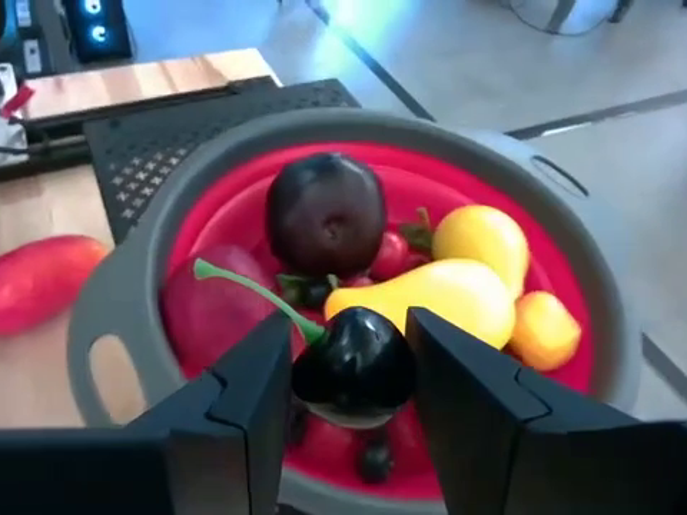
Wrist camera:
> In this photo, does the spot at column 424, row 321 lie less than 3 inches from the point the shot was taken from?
no
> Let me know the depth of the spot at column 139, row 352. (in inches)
about 5.9 inches
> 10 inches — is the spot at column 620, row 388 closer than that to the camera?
yes
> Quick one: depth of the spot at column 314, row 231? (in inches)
about 7.6 inches
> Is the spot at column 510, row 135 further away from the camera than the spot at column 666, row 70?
no
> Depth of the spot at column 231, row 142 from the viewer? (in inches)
about 8.7 inches
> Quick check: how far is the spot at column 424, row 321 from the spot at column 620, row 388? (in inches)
about 4.5 inches
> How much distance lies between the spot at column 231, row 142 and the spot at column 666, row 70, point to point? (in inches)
about 130.4 inches
